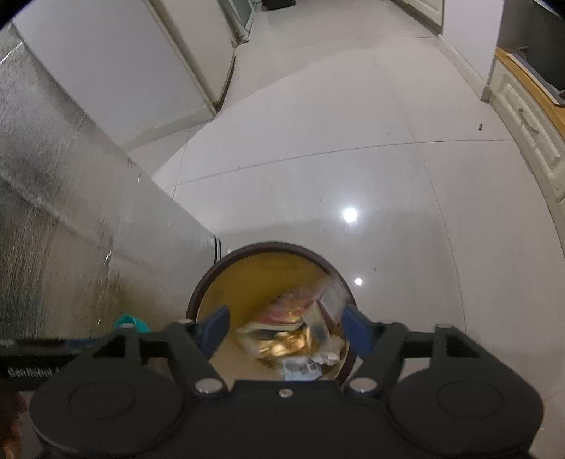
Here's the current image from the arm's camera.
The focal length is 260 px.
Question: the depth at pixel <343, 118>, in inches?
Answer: about 30.6 inches

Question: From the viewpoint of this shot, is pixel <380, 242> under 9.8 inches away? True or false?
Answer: false

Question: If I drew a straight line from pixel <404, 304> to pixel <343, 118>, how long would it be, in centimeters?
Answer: about 60.1 centimeters

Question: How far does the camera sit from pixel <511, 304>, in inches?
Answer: about 18.0 inches

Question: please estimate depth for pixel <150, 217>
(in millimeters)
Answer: about 419 millimeters

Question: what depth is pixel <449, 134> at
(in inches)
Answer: about 26.2 inches

